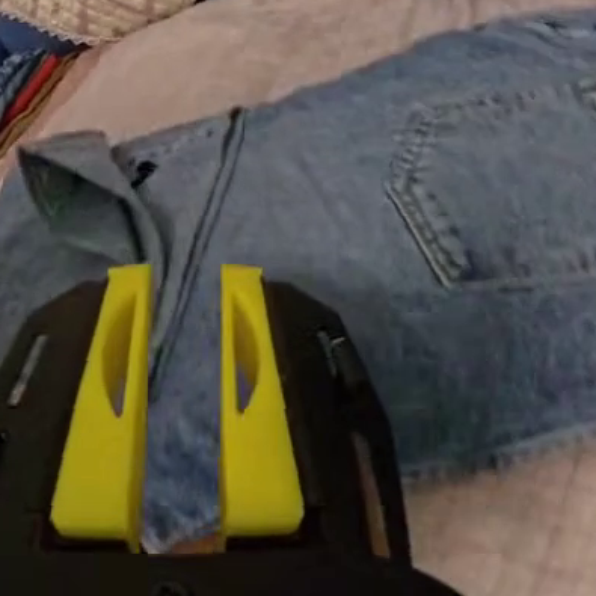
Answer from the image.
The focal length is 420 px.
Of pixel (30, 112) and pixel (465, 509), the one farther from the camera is pixel (30, 112).
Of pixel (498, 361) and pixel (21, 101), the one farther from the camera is pixel (21, 101).
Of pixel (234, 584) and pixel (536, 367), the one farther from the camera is pixel (536, 367).
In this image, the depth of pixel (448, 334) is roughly 29 cm.
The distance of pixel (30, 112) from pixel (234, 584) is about 134 cm.
